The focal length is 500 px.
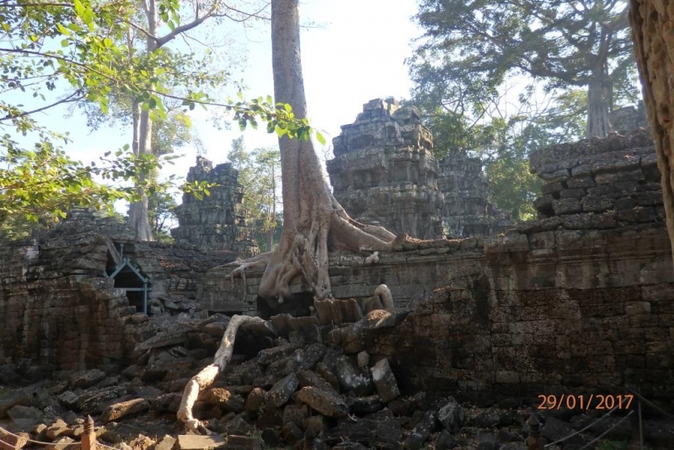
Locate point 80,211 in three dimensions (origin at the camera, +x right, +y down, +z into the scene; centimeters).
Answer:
(-881, -45, 1722)

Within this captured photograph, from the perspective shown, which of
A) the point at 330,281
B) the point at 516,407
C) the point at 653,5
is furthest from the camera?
the point at 330,281

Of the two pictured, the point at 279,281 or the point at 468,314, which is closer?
the point at 468,314

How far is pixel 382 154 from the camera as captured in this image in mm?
15969

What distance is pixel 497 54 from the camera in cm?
2030

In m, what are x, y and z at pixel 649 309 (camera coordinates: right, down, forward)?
(2.91, 0.79, 4.65)

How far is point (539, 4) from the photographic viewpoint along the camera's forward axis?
18719 millimetres

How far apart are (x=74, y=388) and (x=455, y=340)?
5.97 m

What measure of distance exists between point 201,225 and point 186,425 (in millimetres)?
16346

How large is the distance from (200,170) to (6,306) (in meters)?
11.3

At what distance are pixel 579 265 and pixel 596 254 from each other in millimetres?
191

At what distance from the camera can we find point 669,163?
6.36ft

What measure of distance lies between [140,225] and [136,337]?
11.4 m

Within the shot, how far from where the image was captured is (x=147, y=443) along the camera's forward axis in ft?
16.4

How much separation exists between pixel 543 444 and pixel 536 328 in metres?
1.51

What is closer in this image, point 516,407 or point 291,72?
point 516,407

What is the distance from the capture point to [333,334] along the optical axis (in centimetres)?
618

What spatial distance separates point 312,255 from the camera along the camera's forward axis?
9383 millimetres

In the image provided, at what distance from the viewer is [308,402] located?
16.3 feet

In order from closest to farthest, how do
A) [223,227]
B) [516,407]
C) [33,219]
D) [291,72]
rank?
[516,407] < [33,219] < [291,72] < [223,227]

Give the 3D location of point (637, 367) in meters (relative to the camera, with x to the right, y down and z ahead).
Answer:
(2.77, 1.32, 4.62)

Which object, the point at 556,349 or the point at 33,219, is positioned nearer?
the point at 556,349

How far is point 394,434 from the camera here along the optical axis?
4457mm
